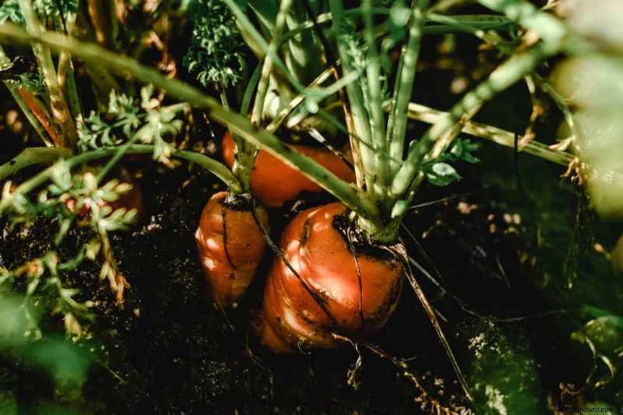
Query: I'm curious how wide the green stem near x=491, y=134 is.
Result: 0.5 cm.
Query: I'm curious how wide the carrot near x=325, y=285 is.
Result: 4.4 cm.
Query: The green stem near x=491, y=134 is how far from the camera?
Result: 22.3 cm.
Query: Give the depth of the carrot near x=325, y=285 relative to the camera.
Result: 21.8 cm.
